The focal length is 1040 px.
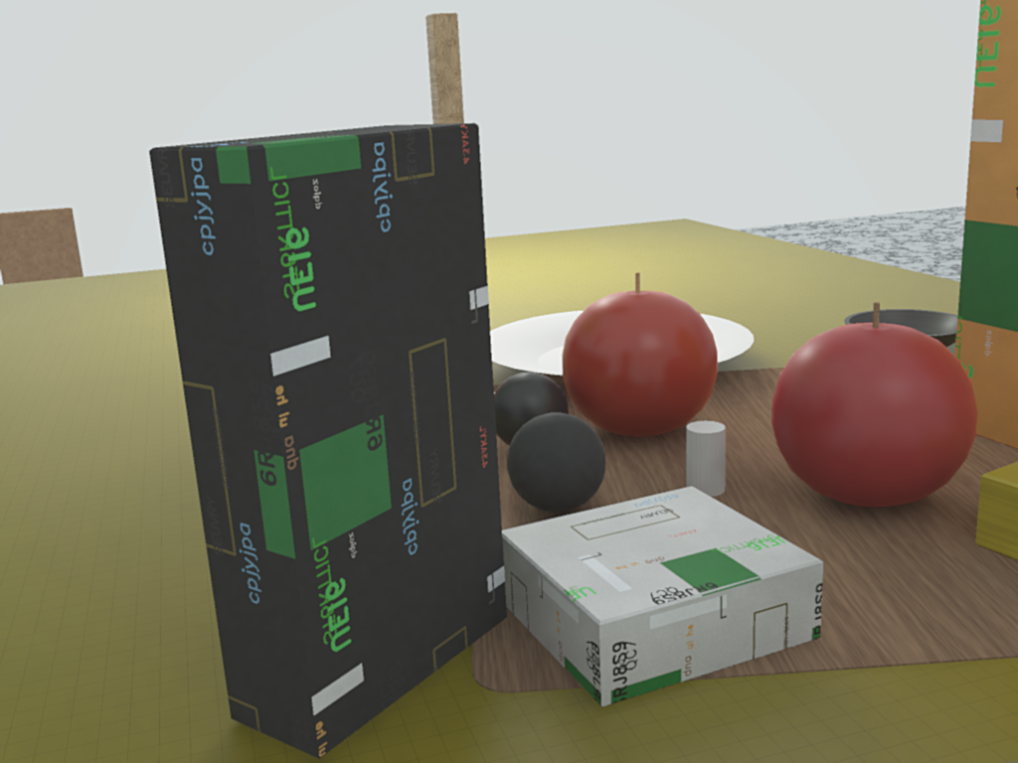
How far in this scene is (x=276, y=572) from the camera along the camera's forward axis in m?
0.28

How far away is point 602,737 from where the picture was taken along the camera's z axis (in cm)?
29.5

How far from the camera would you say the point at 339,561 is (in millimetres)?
287

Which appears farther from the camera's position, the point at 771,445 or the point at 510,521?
the point at 771,445

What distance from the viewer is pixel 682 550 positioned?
0.34 meters

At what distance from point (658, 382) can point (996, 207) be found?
0.18 meters

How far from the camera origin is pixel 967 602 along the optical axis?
357mm

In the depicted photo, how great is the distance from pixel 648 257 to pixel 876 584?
2.354 ft

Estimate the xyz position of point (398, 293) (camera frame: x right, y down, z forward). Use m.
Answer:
(-0.031, -0.025, 0.294)

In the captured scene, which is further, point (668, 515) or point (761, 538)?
point (668, 515)

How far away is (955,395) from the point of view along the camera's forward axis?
15.89 inches

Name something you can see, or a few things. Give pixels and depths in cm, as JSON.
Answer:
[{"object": "box", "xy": [337, 411], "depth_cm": 27.9}, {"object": "ball", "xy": [556, 462], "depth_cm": 42.5}]

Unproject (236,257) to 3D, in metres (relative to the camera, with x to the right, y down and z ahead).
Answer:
(-0.067, -0.031, 0.256)

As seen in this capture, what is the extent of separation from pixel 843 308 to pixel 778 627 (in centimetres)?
51.6

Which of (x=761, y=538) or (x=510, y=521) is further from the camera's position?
(x=510, y=521)

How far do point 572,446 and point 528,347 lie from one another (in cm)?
27.1

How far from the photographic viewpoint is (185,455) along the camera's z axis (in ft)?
1.79

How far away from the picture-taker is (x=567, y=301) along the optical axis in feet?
2.87
